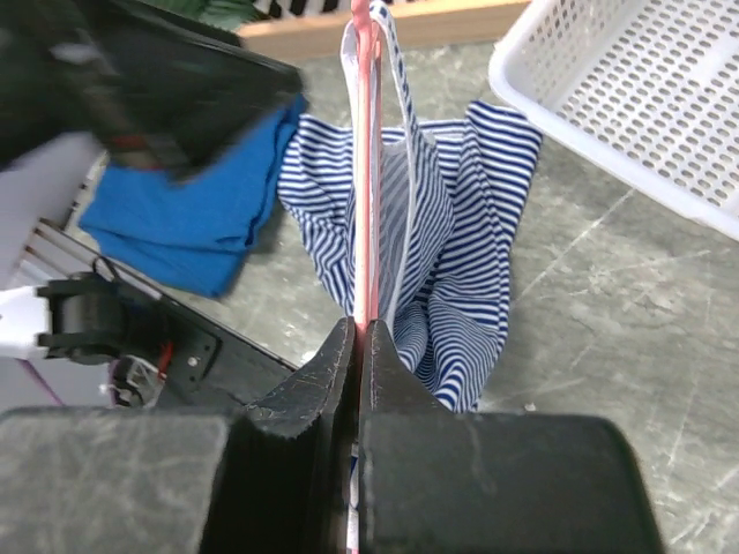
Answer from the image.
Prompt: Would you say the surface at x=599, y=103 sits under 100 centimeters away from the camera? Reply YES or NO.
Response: YES.

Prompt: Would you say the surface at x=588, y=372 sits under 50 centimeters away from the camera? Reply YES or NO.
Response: YES.

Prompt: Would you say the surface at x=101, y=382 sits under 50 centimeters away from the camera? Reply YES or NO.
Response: NO.

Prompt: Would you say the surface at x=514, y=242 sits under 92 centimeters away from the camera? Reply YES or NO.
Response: YES.

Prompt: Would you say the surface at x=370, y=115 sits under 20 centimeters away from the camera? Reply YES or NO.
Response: YES.

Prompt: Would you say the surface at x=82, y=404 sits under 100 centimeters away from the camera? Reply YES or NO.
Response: YES.

